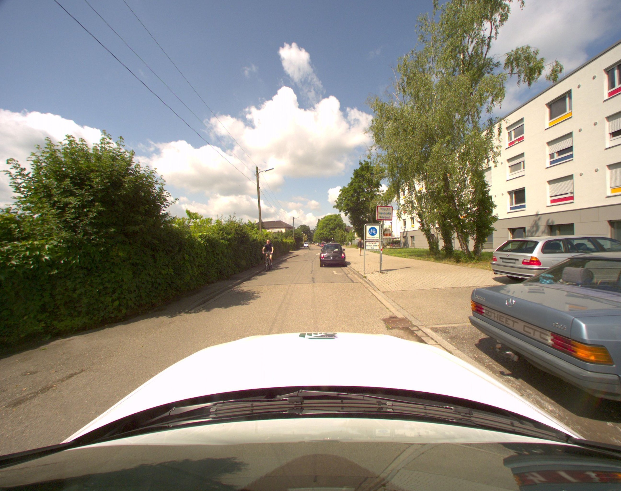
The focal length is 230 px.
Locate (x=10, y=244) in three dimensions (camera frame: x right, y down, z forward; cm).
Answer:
(-509, 1, 389)

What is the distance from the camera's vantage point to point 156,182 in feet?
16.4

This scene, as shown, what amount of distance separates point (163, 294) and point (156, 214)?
7.03 feet

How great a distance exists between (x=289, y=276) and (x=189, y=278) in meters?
4.38

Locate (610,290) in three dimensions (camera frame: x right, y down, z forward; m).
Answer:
(3.00, 0.46, 2.35)

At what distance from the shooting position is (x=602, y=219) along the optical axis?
45.8ft

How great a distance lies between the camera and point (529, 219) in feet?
61.0

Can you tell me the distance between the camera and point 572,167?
15.5 m

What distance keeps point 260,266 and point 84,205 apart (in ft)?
37.3

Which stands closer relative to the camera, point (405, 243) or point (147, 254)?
point (147, 254)

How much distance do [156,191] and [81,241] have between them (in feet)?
5.92

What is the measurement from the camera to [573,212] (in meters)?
15.5

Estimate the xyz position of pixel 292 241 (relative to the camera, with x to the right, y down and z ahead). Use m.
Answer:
(-4.61, -0.56, 48.30)

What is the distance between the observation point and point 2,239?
385 cm

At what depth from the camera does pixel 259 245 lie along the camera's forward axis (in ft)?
55.9

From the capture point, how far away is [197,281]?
26.9 feet

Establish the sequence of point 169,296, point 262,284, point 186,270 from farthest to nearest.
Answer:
point 262,284 → point 186,270 → point 169,296

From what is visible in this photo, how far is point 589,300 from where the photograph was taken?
2.03 metres

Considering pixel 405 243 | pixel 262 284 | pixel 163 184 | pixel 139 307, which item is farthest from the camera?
pixel 405 243

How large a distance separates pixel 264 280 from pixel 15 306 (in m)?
6.62

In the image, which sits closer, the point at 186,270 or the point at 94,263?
the point at 94,263

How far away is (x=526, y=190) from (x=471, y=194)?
13.3 m

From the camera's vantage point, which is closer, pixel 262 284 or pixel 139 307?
pixel 139 307
